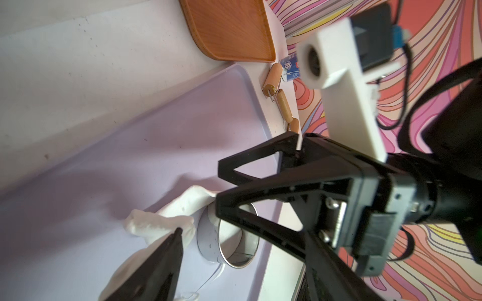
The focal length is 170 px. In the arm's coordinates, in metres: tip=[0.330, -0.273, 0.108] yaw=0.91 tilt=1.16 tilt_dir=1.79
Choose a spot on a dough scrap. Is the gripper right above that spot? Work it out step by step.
Dough scrap: at (167, 220)
Spot straight below the gripper: (153, 231)
Error right in the image ≈ -0.004 m
Error up in the image ≈ 0.010 m
Image right, in the arm's axes = (cos(yaw), sin(yaw)) = (cos(0.91), sin(0.91)) = (0.614, 0.790)
Image up, in the arm's axes = (-sin(yaw), cos(yaw)) = (-0.790, 0.614)
Move = error right × image right + error up × image up = -0.004 × (0.614, 0.790) + 0.010 × (-0.790, 0.614) = (-0.010, 0.003) m
Goal = tip + move = (0.330, -0.273) + (-0.010, 0.003) = (0.320, -0.270) m
Length of the move = √((-0.010)² + 0.003²) = 0.010 m
Lined up (within 0.02 m)? 0.010 < 0.02, so yes
